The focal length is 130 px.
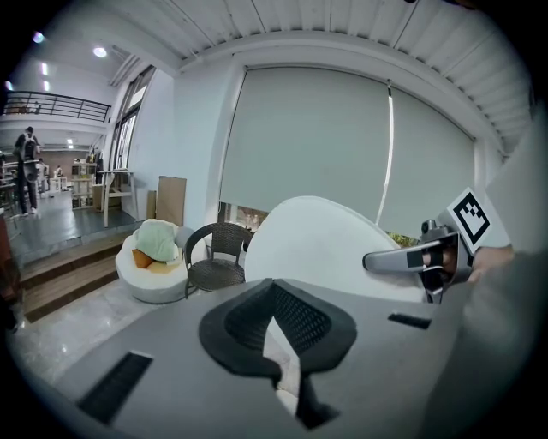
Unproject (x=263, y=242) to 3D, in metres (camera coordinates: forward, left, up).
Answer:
(0.207, 0.016, -0.039)

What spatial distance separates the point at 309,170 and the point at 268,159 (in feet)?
1.462

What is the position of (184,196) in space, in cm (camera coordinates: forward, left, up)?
(139.6, 108.9, 26.3)

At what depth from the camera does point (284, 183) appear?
1.297 meters

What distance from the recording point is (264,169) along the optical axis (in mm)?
1326

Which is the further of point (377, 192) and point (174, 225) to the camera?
point (174, 225)

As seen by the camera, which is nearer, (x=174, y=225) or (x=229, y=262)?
(x=229, y=262)

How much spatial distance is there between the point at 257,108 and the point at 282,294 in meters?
1.772

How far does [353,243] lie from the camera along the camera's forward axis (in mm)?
162

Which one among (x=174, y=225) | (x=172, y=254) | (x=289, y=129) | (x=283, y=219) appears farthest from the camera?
(x=174, y=225)

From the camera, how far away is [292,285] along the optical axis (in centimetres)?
9.0

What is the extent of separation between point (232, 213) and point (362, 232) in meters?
1.907

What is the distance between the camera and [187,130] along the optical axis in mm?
1255

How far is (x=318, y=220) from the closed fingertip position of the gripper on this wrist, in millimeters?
121

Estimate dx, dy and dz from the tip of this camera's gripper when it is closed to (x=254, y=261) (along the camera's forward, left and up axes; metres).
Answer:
(0.089, 0.038, -0.016)

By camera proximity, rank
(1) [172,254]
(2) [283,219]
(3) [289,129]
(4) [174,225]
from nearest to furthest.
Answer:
(2) [283,219], (1) [172,254], (3) [289,129], (4) [174,225]

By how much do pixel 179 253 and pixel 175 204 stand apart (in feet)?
2.268

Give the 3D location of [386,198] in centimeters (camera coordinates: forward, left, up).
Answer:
(107.1, -116.2, 20.2)

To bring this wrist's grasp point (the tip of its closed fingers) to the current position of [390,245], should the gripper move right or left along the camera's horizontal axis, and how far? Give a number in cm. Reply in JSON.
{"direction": "right", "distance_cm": 15.5}

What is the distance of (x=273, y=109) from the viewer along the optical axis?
47.15 inches

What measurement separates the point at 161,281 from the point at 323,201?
132.2 centimetres

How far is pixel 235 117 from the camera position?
1.314m

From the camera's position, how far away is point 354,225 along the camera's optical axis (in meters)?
0.172

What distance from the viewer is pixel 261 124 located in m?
1.258

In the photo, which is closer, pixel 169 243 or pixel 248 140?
pixel 169 243

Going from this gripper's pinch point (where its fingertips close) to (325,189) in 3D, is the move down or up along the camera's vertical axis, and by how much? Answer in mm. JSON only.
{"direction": "up", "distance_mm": 341}

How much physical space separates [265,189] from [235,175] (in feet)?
1.321
